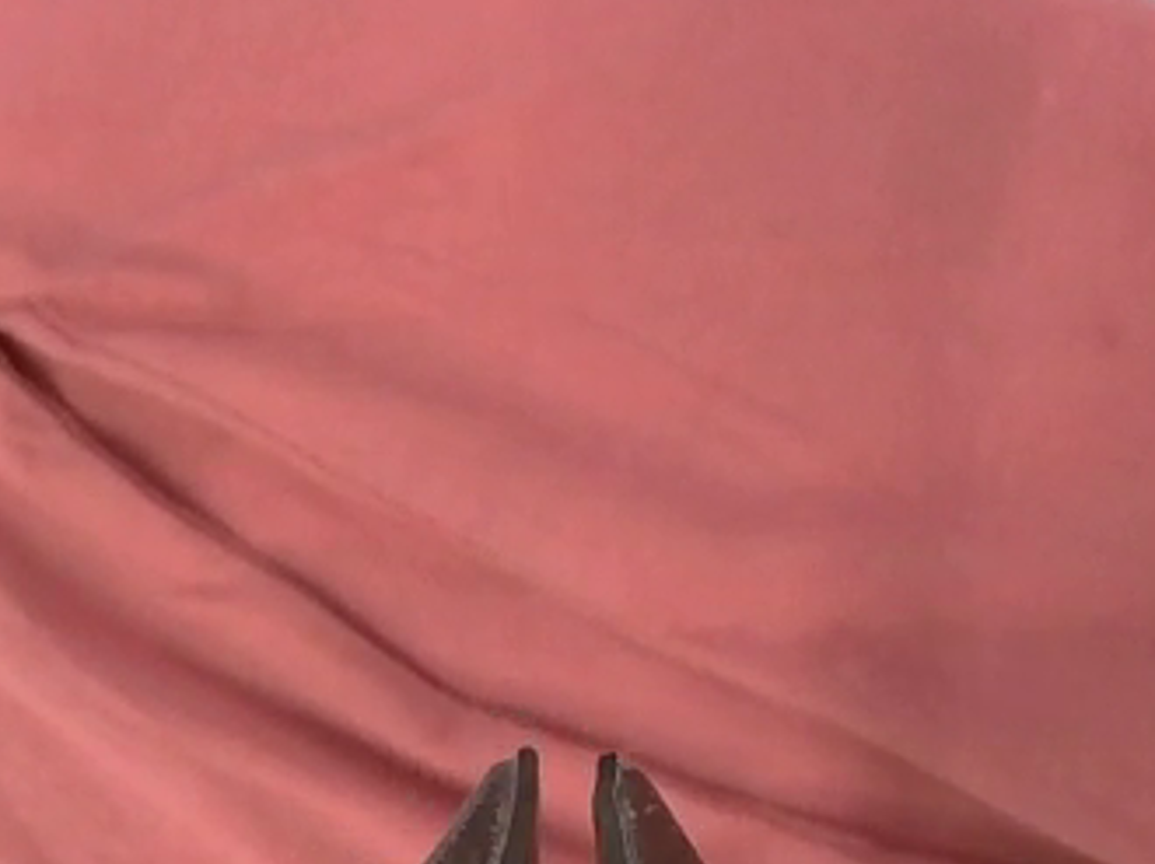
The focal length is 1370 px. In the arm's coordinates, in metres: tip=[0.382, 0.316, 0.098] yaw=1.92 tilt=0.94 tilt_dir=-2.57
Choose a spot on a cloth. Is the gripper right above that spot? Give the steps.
Cloth: pixel (187, 309)
Going straight down, the gripper lands at: (564, 799)
Gap right in the image: about -0.094 m
Gap up in the image: about 0.081 m
Image right, in the arm's axes = (cos(yaw), sin(yaw)) = (cos(1.92), sin(1.92)) = (-0.342, 0.940)
Image up, in the arm's axes = (-sin(yaw), cos(yaw)) = (-0.940, -0.342)
Move = gap right * image right + gap up * image up = -0.094 * (-0.342, 0.940) + 0.081 * (-0.940, -0.342) = (-0.044, -0.116) m
New position = tip + move = (0.382, 0.316) + (-0.044, -0.116) = (0.338, 0.200) m
Length of the move = sqrt((-0.044)^2 + (-0.116)^2) = 0.124 m
Lined up (within 0.02 m)? 0.124 >= 0.02, so no
